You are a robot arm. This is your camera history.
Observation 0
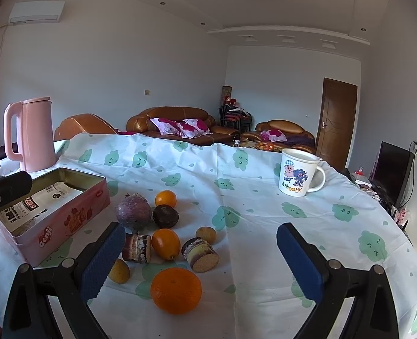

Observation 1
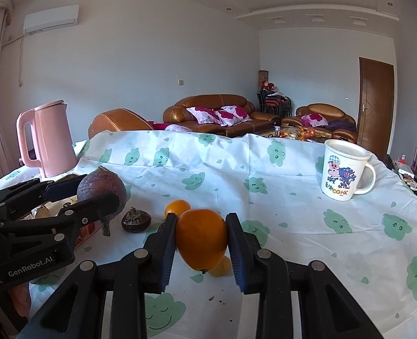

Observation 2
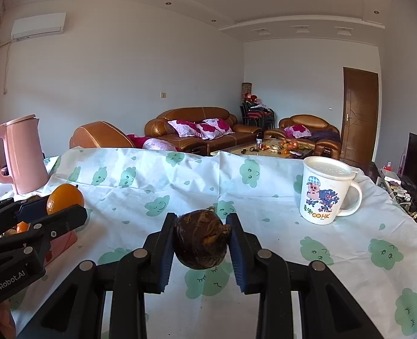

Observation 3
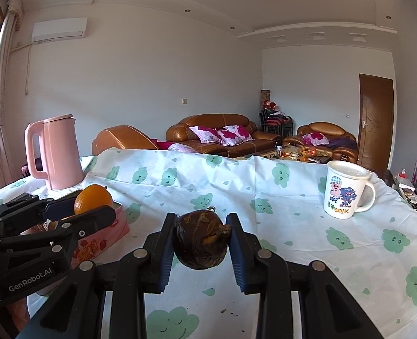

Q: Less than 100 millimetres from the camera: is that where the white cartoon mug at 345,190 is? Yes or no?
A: no
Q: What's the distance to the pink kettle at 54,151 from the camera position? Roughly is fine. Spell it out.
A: three hundred eighty-eight millimetres
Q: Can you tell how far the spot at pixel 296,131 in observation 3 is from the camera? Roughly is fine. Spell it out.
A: three thousand nine hundred seventy-seven millimetres
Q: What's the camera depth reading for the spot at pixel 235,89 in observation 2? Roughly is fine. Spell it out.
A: four thousand two hundred eleven millimetres
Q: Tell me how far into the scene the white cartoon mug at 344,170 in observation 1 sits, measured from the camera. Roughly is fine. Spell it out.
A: two hundred fifty-eight millimetres
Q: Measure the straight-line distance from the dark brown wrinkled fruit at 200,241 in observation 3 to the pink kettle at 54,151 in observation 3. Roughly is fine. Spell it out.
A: five hundred thirty-three millimetres
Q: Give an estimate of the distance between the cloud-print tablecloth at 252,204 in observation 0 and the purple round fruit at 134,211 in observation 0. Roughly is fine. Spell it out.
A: two hundred twenty-two millimetres
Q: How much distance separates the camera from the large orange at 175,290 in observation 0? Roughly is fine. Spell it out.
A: one hundred twenty-eight millimetres
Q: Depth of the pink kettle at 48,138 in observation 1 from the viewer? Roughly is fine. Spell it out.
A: three hundred seventy-one millimetres
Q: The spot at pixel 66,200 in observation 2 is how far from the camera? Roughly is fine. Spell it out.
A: one hundred nineteen millimetres
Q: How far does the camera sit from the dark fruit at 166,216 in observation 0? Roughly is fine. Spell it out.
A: two hundred fifty-four millimetres
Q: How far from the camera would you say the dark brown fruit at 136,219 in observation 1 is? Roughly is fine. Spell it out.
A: two hundred twenty-nine millimetres
